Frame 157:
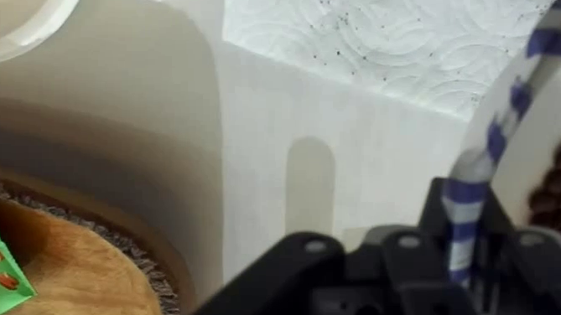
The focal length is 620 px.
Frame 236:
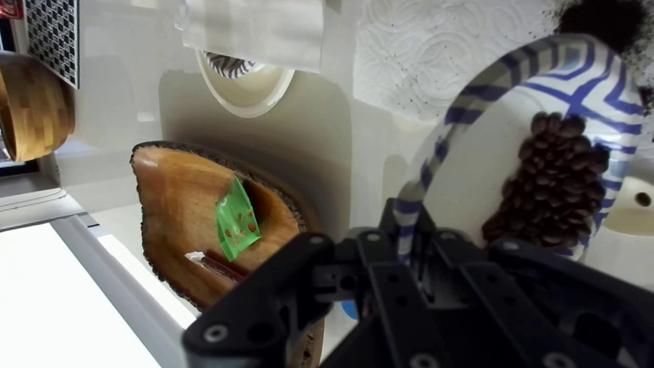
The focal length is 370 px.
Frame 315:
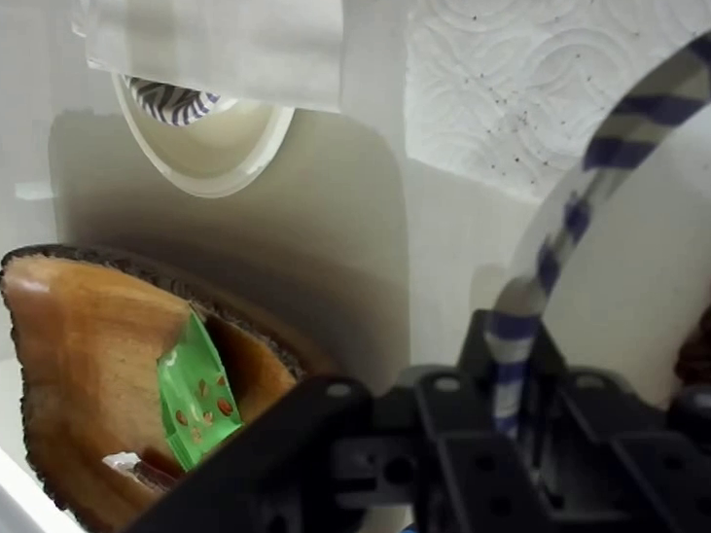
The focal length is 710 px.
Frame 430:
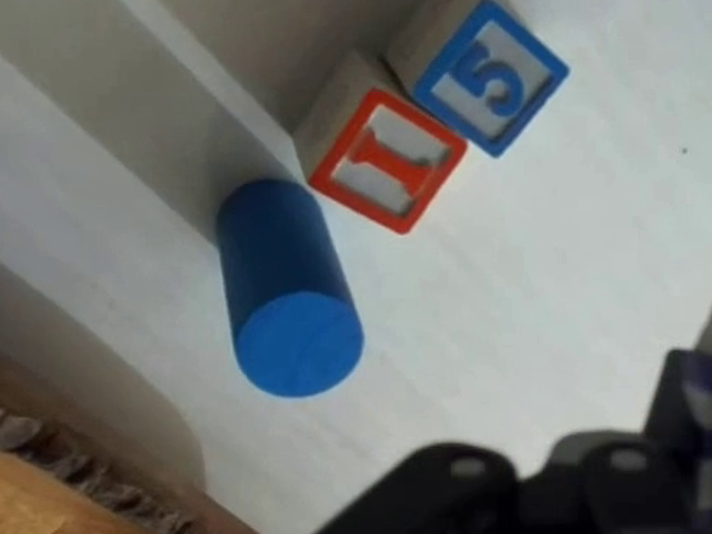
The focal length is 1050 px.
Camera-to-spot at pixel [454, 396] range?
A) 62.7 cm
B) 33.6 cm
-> B
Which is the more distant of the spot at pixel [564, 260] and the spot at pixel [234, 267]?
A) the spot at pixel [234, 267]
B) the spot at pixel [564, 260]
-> B
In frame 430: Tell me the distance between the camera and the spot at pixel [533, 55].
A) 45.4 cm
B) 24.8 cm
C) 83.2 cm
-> B
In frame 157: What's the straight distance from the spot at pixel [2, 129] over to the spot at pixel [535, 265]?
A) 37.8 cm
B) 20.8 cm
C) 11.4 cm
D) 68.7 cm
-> A
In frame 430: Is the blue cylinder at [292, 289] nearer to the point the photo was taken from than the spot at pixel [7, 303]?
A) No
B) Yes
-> B
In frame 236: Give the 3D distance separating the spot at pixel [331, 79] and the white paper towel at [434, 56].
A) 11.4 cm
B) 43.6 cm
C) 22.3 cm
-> A
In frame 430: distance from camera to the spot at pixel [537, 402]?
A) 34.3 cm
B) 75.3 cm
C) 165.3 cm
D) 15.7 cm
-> A
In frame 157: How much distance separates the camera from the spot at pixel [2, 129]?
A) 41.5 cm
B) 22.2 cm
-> A
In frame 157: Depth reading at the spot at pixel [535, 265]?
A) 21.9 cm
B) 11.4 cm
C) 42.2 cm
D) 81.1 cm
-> B
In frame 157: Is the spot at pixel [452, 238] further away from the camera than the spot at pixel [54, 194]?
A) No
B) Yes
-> A
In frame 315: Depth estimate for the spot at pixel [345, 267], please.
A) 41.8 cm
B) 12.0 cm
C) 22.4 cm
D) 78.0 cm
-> A
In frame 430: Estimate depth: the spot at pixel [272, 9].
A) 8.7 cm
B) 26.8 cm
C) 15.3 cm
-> B
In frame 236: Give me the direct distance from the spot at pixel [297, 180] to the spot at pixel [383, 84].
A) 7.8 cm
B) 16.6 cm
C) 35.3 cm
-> B
